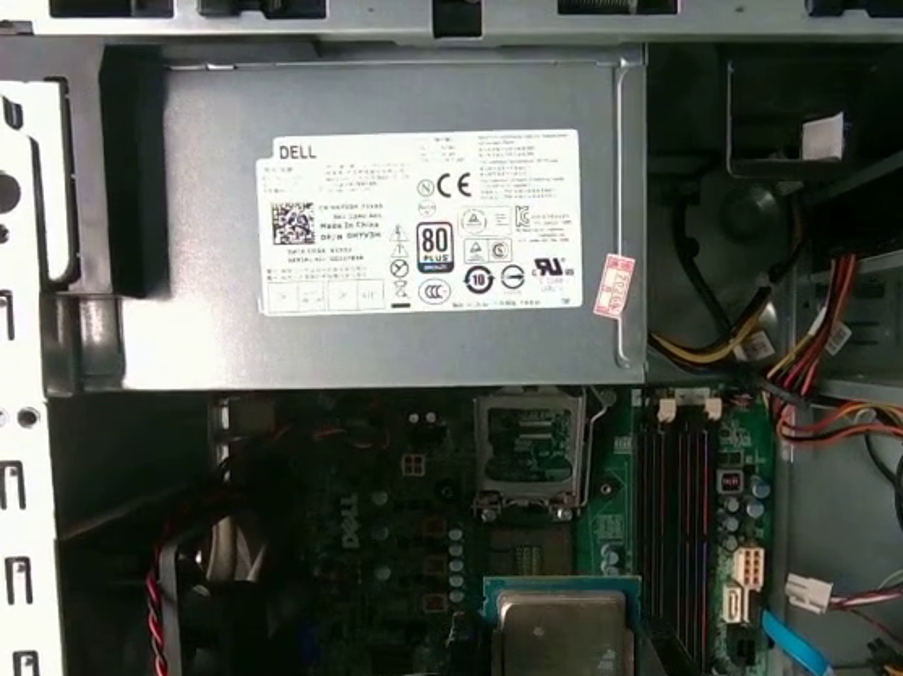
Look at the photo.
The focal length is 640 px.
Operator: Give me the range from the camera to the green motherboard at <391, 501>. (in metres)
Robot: It's roughly 0.300 m from the lens.
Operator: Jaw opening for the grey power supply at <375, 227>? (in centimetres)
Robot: Probably around 7.8 cm.
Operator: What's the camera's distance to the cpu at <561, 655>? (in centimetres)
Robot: That's 15.1 cm.
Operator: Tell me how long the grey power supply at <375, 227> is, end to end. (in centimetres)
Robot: I'd say 11.9 cm.
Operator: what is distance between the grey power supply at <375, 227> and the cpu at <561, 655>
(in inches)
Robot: Estimated: 4.4 in.
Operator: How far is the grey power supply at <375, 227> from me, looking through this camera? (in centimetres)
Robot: Roughly 15.4 cm from the viewpoint.
